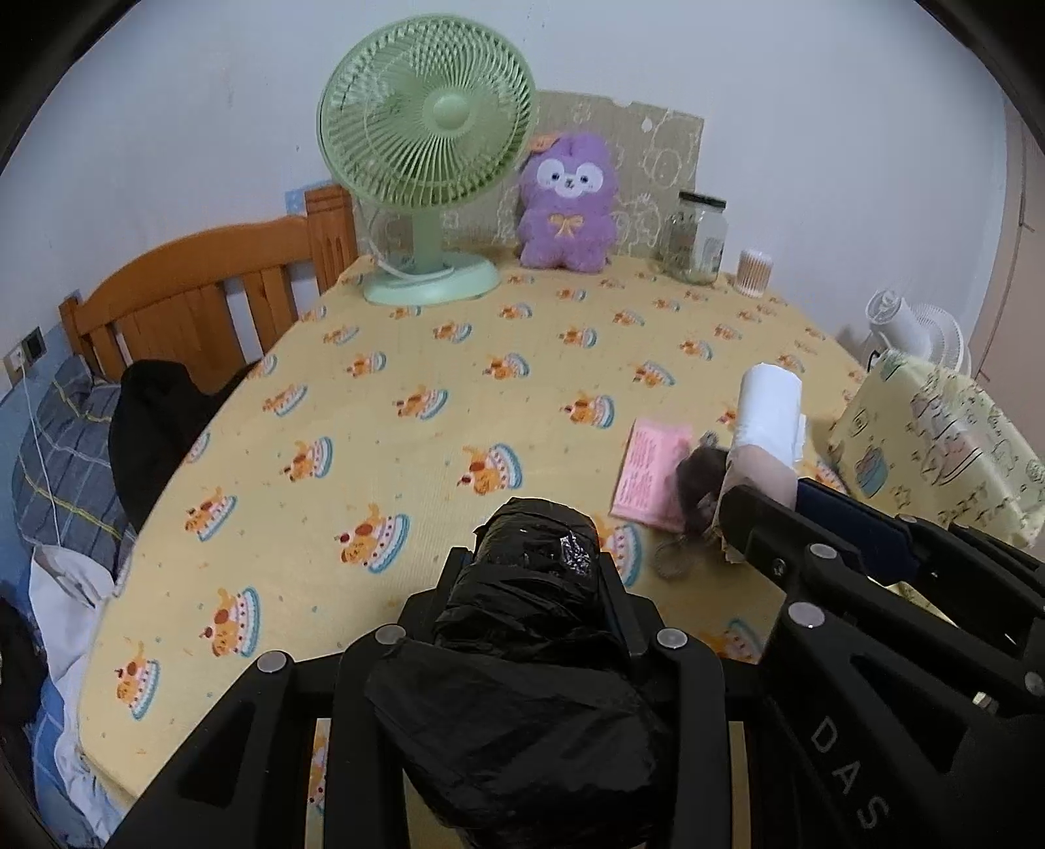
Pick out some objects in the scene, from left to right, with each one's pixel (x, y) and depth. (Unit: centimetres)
purple plush toy: [569, 189]; 45.5 cm
pink tissue packet: [646, 493]; 20.8 cm
glass jar: [693, 239]; 48.4 cm
cotton swab container: [755, 268]; 49.9 cm
white paper roll: [769, 417]; 13.2 cm

